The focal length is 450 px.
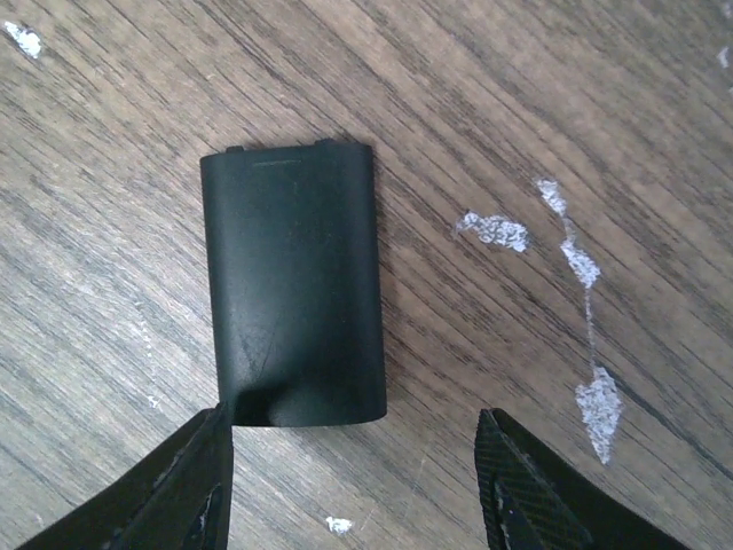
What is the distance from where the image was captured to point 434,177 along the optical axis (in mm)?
100

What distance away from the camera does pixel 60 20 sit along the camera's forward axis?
101 millimetres

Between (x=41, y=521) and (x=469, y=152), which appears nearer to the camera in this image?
(x=469, y=152)

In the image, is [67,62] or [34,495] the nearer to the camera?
[67,62]

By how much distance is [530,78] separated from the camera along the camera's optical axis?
9.5 centimetres

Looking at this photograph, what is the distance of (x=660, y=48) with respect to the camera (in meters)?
0.092

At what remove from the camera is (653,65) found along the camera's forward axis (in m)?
0.092

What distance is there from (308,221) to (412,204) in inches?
0.94

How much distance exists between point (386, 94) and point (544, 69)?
3.4 cm

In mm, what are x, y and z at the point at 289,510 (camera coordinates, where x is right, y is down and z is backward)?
(-20, 62, -117)

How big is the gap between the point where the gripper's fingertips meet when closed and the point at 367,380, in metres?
0.012

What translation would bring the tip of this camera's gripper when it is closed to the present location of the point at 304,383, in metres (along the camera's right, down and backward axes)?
(-0.015, -0.010, -0.004)

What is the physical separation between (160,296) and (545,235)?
9.3 centimetres

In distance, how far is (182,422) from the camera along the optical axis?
0.116 m

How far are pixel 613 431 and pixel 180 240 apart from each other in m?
0.113

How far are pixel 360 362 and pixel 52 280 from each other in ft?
0.267

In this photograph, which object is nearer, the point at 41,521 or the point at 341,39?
the point at 341,39

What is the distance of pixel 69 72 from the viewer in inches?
4.07

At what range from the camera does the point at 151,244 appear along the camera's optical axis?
0.355 ft

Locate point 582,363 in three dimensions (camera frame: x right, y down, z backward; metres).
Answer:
(0.051, 0.021, -0.104)

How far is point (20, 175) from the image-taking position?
10.8 cm

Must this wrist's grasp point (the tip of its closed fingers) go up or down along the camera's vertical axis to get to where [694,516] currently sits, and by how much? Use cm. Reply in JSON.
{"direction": "down", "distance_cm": 2.4}

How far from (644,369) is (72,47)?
15.2 cm

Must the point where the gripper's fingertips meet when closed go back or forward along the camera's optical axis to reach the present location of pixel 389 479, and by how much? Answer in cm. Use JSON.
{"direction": "forward", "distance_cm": 1.8}

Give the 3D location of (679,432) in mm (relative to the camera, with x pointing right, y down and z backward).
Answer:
(74, 37, -104)
